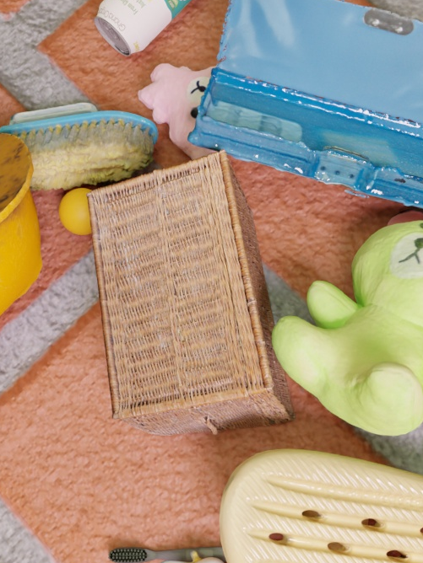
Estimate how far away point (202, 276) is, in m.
0.530
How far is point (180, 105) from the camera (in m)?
0.641
